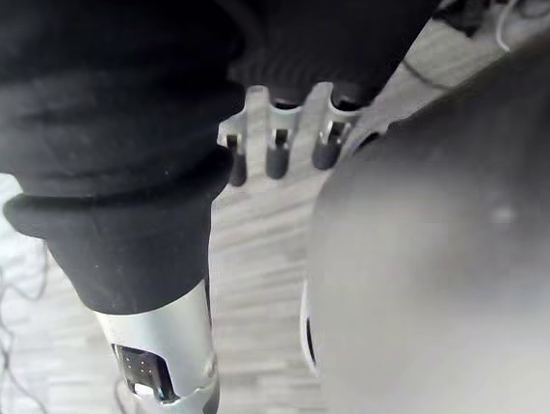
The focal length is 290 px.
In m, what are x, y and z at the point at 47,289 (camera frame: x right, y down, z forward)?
(-0.840, 0.306, 1.016)

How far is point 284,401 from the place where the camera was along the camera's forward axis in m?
0.66

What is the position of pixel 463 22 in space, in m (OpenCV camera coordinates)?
(0.360, -0.352, 0.599)

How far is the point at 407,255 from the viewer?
3.56 inches

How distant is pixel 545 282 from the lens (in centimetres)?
6.7

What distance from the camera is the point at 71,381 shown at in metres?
0.91

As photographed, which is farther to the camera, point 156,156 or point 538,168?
point 538,168

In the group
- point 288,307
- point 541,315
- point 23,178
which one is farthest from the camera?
point 288,307

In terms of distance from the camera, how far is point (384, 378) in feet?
0.31

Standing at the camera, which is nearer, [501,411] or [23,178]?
[23,178]

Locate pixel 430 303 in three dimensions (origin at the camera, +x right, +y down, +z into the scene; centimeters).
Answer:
(4.3, 2.7, 8.4)

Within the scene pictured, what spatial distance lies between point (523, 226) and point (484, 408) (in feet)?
0.15

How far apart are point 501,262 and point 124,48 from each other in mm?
88

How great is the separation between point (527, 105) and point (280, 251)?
2.097ft

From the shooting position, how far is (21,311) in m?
1.07

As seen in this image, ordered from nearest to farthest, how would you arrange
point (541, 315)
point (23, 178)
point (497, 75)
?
point (23, 178)
point (541, 315)
point (497, 75)

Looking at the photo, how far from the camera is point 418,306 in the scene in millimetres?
87

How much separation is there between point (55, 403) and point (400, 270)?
51.91 inches

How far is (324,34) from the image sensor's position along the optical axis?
0.208 feet

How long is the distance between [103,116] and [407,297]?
0.09m

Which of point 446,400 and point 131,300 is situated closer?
point 131,300

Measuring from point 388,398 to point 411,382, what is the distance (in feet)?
0.04

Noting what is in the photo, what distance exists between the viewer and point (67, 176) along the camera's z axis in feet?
0.14
